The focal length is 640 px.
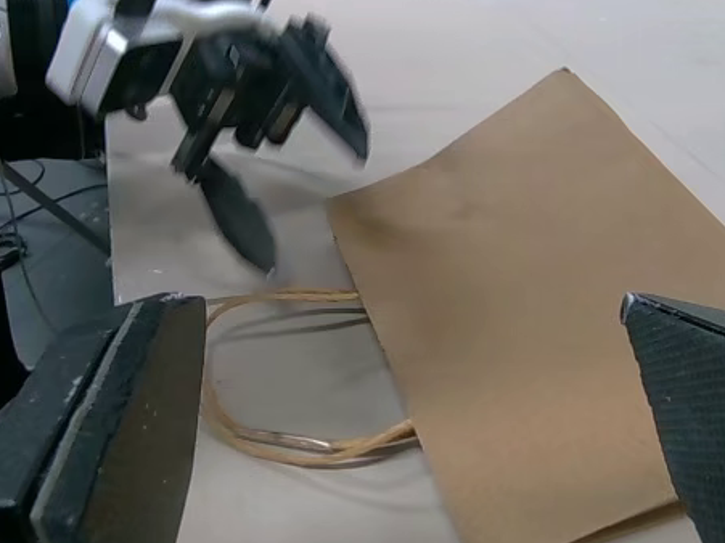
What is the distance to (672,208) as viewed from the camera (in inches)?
11.01

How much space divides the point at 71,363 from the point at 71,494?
0.055 ft

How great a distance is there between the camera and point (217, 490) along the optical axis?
0.808ft

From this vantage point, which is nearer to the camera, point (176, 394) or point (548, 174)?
point (176, 394)

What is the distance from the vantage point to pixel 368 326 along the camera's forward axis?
31.2 centimetres

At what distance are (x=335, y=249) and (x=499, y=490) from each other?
165 mm

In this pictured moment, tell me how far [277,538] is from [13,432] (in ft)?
0.629

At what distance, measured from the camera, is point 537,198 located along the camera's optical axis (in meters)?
0.304

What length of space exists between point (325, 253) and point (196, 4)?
14.1 cm

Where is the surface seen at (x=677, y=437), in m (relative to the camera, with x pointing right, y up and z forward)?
(0.043, -0.023, 0.089)

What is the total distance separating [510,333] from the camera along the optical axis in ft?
0.881

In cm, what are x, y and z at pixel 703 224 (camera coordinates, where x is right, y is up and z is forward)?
(14.5, 2.0, 27.3)

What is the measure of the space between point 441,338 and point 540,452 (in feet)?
0.216

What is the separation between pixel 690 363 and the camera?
0.085 m

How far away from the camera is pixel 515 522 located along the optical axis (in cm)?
21.9

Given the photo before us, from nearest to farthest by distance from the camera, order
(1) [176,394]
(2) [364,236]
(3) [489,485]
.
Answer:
(1) [176,394] → (3) [489,485] → (2) [364,236]

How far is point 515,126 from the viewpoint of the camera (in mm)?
327

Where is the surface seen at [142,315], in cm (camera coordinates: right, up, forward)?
(-2.8, -0.6, 7.9)

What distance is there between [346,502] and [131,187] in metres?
0.241

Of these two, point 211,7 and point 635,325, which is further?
point 211,7

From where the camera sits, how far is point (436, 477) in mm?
241

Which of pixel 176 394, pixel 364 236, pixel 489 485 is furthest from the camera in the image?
pixel 364 236

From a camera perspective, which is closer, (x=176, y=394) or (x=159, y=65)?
(x=176, y=394)
